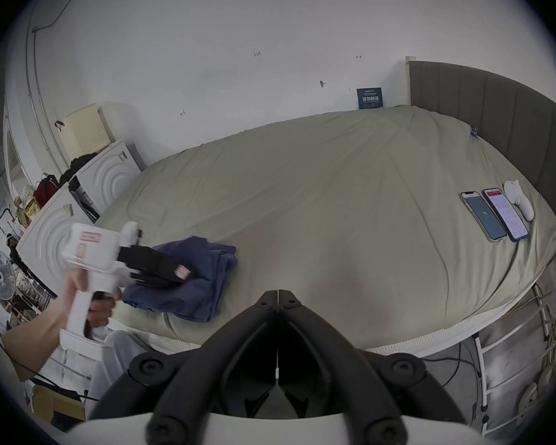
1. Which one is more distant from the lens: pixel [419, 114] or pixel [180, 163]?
pixel [180, 163]
